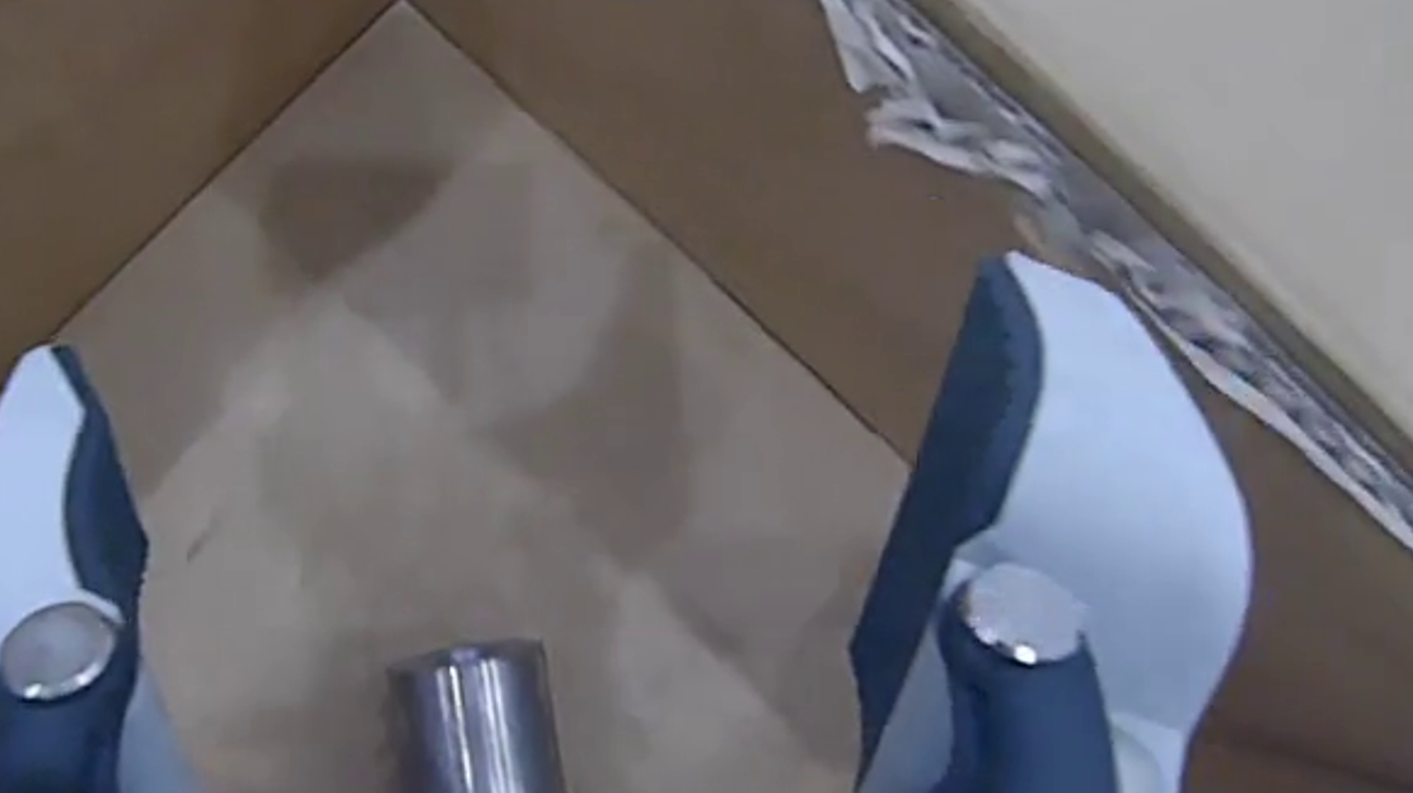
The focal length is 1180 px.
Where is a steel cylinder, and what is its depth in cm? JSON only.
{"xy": [482, 772], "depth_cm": 25.5}
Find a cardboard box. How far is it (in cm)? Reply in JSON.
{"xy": [149, 91], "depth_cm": 24.4}
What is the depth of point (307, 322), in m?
0.30
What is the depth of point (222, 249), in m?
0.30
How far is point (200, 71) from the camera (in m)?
0.26
